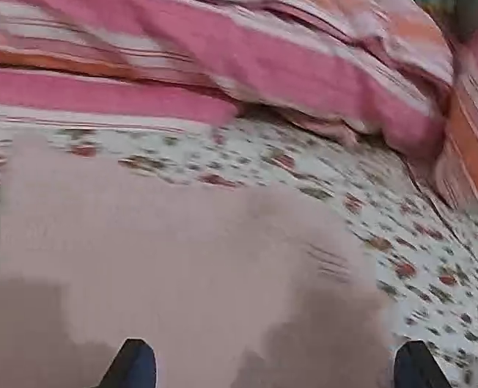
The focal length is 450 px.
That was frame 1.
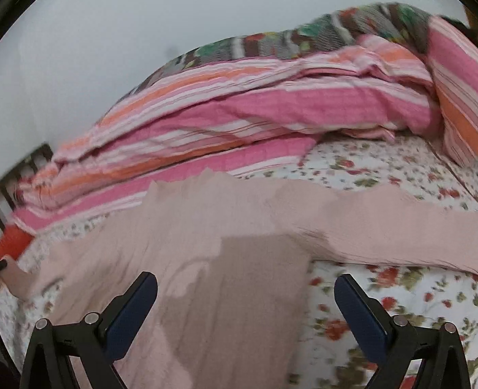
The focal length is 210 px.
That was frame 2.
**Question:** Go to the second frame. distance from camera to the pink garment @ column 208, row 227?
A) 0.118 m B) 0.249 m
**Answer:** B

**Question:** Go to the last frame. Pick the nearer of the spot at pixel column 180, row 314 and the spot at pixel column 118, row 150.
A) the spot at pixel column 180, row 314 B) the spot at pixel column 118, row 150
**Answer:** A

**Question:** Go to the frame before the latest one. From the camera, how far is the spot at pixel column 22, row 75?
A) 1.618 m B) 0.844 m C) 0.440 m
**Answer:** C

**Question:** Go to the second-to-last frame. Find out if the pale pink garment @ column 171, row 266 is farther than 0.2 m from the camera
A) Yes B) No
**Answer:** A

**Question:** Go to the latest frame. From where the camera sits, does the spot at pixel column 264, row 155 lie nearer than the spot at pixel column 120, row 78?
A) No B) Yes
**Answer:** B

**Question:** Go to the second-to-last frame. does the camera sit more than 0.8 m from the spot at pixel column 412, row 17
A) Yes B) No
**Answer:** B

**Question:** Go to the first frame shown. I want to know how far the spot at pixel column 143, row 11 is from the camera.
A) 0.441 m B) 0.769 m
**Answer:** A

